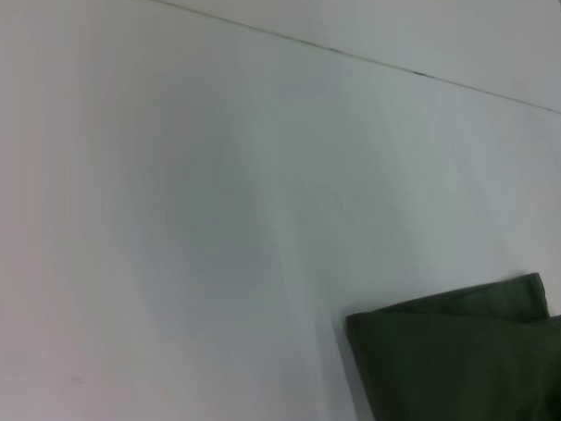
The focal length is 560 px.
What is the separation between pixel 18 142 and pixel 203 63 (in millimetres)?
137

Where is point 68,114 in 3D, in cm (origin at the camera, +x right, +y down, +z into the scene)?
(-10.8, -4.9, 28.8)

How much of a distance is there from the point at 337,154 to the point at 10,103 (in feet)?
0.71

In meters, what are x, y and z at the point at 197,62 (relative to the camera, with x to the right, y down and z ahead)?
(-0.053, -0.094, 0.360)

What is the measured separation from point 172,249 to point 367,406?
0.464ft

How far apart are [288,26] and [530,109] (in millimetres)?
345

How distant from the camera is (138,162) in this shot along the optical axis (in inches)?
11.81

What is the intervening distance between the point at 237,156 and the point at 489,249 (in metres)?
0.24

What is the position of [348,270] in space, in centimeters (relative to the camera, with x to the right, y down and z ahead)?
(4.3, 3.8, 35.9)

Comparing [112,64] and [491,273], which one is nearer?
[112,64]

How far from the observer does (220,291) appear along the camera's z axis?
29.5cm

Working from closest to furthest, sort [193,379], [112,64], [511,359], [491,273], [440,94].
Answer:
[193,379]
[112,64]
[511,359]
[491,273]
[440,94]

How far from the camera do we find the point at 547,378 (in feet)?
1.35

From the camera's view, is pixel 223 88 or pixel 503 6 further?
pixel 503 6

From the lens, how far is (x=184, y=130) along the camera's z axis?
1.078ft

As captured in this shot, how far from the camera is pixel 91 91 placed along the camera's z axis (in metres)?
0.30

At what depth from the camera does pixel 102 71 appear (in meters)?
0.31

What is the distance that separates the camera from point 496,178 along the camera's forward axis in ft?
1.73

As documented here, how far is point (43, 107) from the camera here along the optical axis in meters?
0.28

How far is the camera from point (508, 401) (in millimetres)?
372

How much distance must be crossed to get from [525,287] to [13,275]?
1.281 ft

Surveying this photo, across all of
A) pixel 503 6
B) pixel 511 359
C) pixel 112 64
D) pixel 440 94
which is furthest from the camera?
pixel 503 6

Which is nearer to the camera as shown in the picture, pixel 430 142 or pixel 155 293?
pixel 155 293
